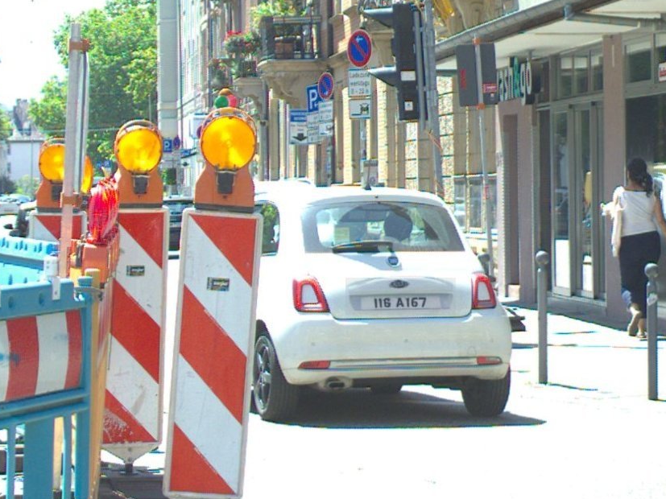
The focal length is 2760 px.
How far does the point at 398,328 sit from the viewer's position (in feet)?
55.5

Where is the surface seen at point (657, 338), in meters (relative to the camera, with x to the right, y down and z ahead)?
(2.97, 0.81, 25.24)

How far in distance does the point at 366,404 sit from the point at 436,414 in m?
1.10

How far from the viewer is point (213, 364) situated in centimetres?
1202

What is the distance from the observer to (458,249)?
17.3m

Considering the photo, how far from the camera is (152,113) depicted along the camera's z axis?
11243 millimetres

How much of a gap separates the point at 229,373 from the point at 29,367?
3.71 m

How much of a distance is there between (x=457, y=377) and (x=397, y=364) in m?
0.37

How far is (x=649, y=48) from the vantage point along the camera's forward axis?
31.0 m

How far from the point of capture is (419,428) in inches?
667

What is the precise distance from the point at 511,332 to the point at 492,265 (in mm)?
465

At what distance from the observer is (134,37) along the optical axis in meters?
11.3

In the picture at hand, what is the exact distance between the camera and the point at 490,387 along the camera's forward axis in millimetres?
17707

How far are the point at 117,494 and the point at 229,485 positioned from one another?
323cm

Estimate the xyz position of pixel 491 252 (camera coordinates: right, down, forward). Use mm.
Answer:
(990, 19, 17182)

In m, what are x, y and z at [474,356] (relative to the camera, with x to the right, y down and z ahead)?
(0.87, 0.65, 16.92)

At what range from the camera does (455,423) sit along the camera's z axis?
17.5m
